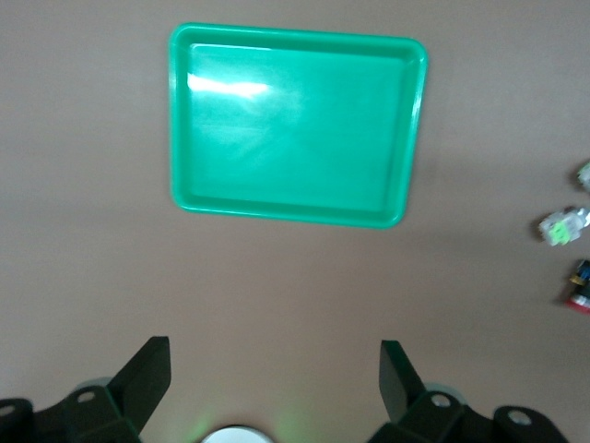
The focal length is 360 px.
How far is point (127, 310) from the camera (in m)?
0.606
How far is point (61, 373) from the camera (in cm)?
65.1
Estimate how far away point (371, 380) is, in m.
0.624
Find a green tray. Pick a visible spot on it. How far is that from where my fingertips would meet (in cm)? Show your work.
Where the fingertips would meet: pixel (275, 360), depth ~ 16.4 cm
Green tray: pixel (293, 124), depth ~ 50.6 cm
Forward = object depth - fingertip depth = 50.6 - 16.4 = 34.2 cm
Right of the fingertips ~ 0.4 cm
Down from the fingertips ~ -20.6 cm
Distance = sqrt(forward**2 + right**2 + down**2) = sqrt(34.2**2 + 0.4**2 + (-20.6)**2) = 39.9 cm
